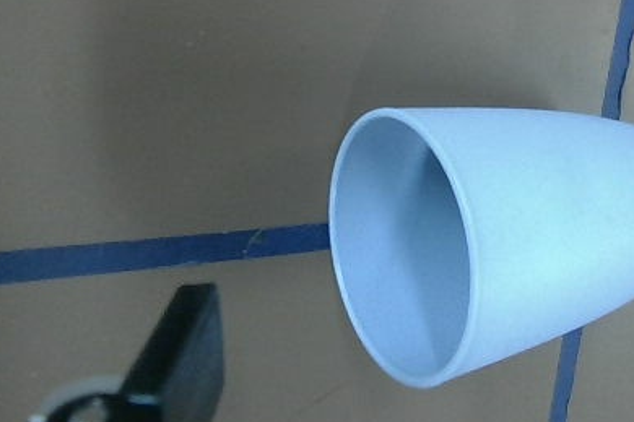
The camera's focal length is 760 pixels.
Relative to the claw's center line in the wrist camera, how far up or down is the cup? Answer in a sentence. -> Go 0.8 cm up.
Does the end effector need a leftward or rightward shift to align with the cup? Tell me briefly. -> Right!
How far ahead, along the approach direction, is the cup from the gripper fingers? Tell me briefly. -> Approx. 2.1 cm.
